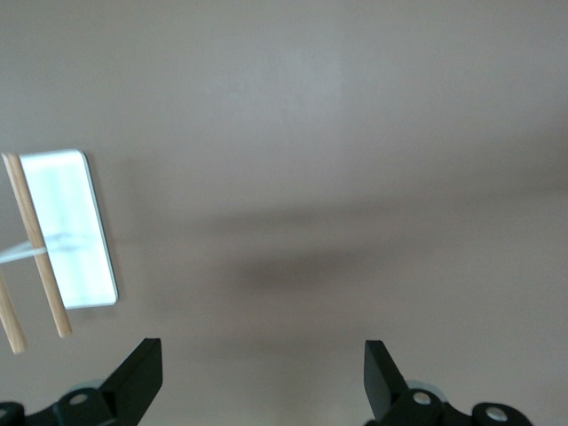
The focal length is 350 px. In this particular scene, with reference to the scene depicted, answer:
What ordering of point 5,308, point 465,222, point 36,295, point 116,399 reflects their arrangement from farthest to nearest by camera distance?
point 36,295
point 465,222
point 5,308
point 116,399

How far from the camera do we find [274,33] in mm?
449

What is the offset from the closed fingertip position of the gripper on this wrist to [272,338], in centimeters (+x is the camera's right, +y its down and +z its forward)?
(-1.4, 14.0, 40.6)

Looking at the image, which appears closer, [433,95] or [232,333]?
[433,95]

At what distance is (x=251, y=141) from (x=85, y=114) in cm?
23.7

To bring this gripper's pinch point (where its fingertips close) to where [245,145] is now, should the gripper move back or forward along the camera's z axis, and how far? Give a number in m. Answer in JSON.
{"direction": "forward", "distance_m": 0.324}

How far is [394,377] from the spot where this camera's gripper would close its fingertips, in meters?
0.067

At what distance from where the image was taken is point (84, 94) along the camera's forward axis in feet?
1.556

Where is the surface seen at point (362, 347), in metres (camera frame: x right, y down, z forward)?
(0.126, 0.218, 0.571)

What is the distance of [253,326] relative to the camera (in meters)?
0.565

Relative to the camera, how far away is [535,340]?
1.839ft

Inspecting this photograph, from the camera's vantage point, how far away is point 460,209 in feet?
1.661

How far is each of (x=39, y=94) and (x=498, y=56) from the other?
0.627 meters

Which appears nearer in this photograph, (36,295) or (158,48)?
(158,48)

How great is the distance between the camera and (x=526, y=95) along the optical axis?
46.3 cm

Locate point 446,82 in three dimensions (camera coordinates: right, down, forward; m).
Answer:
(0.216, -0.182, 0.461)

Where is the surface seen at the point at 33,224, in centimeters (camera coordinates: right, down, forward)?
(-32.0, 1.0, 43.0)

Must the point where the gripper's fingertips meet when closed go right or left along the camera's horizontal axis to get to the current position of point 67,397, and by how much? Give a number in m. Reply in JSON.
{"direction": "left", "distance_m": 0.057}

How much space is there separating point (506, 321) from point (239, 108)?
535 mm

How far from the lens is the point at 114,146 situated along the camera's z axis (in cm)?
49.2

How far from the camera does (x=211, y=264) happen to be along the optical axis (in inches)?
21.14

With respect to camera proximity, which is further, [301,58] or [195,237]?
[195,237]

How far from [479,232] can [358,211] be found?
18.7 centimetres

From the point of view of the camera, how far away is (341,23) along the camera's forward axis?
444 mm

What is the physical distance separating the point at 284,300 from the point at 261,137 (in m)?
0.257

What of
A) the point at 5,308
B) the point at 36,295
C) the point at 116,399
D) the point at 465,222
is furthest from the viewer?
the point at 36,295

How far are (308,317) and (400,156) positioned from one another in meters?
0.288
